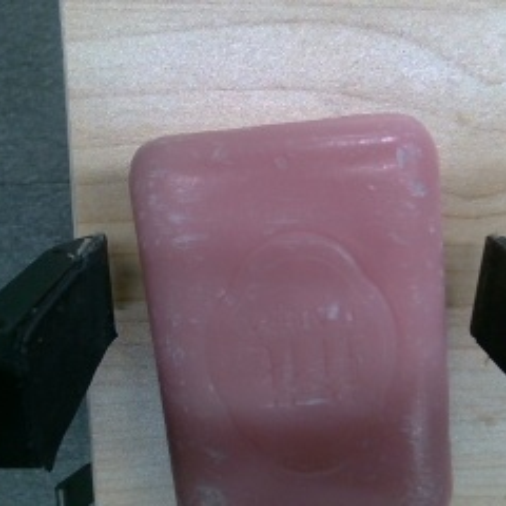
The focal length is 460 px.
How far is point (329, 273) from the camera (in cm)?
7.3
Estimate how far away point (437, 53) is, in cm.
9.7
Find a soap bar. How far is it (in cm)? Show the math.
Pixel: (289, 325)
Endpoints: (150, 325), (442, 308)
Span in pixels = sqrt((442 - 150)^2 + (325 - 308)^2) = 292 px
Physical span: about 4.8 cm
Depth = focal length * physical span / span in pixels = 460 * 4.8 / 292 = 7.6 cm
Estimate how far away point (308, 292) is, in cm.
7.3
